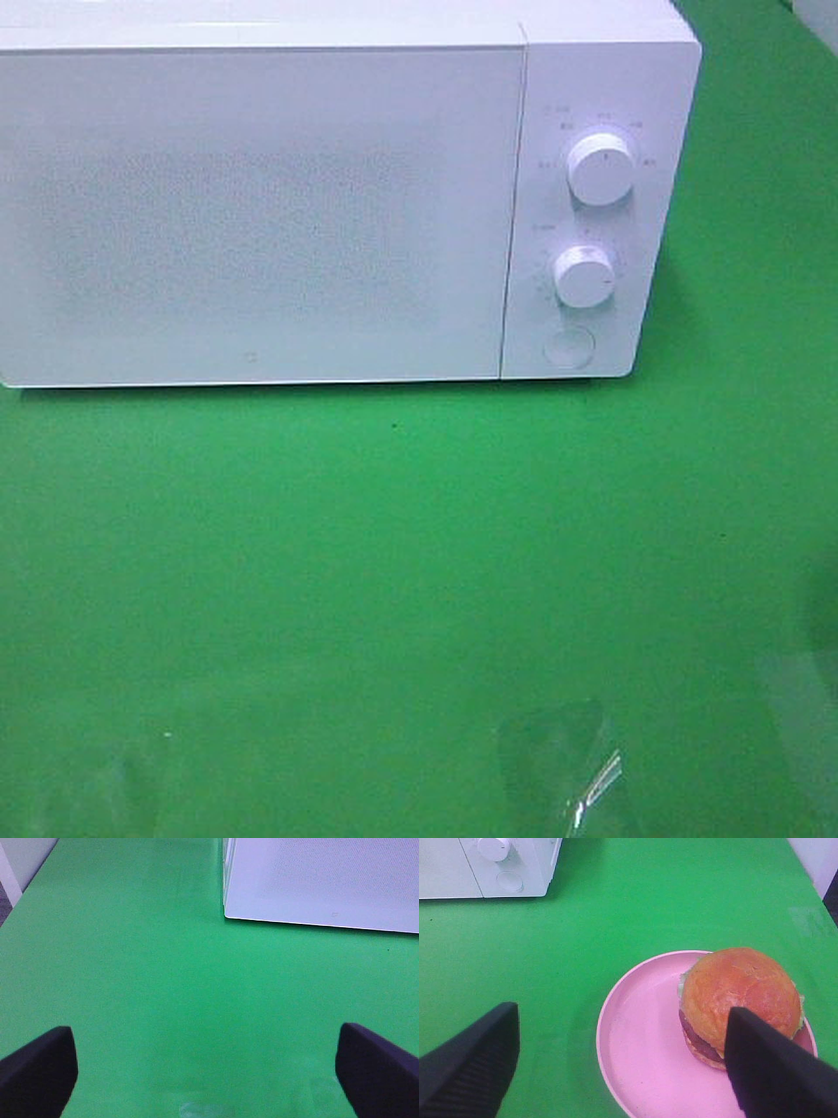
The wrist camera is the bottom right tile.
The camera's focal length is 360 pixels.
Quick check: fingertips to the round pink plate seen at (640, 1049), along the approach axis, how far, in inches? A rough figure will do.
Around 8 inches forward.
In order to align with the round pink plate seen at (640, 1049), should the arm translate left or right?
Hmm, right.
